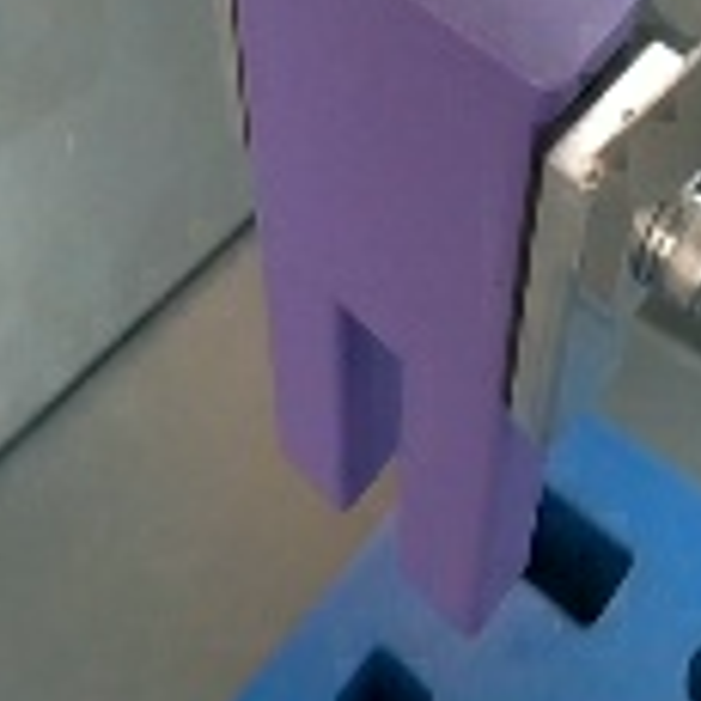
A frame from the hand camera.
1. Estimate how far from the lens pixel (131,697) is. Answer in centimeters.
34.0
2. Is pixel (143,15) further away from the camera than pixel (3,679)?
Yes
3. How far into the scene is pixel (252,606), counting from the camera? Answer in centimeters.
35.7
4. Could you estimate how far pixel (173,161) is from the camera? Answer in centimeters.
46.6
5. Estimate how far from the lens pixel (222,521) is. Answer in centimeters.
38.1
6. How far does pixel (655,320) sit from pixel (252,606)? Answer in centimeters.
20.2
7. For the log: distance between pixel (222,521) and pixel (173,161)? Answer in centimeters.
15.1
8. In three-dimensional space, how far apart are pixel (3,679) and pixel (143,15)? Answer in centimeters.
24.8
